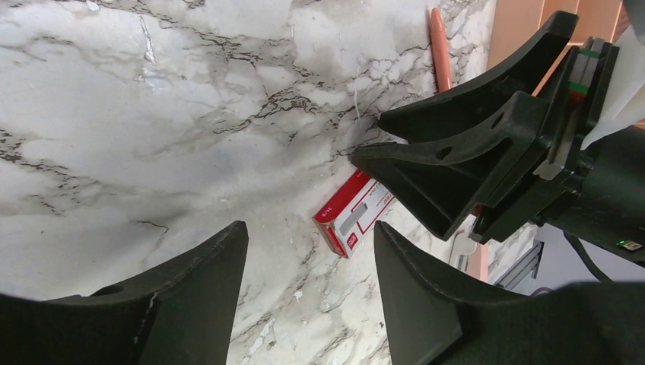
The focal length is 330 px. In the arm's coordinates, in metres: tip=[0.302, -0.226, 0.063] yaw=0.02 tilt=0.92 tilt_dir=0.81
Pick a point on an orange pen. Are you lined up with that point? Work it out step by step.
Orange pen: at (437, 30)
Spot straight below the gripper: (250, 202)
Error right in the image ≈ 0.165 m
Error up in the image ≈ 0.108 m
Image right, in the arm's axes = (cos(yaw), sin(yaw)) = (cos(0.02), sin(0.02)) = (1.000, 0.020)
Image up, in the arm's axes = (-sin(yaw), cos(yaw)) = (-0.020, 1.000)
Move = error right × image right + error up × image up = 0.165 × (1.000, 0.020) + 0.108 × (-0.020, 1.000) = (0.163, 0.111) m
Goal = tip + move = (0.302, -0.226) + (0.163, 0.111) = (0.465, -0.115) m
Distance to move = √(0.163² + 0.111²) = 0.197 m
Lined up (within 0.02 m)? 0.197 ≥ 0.02, so no
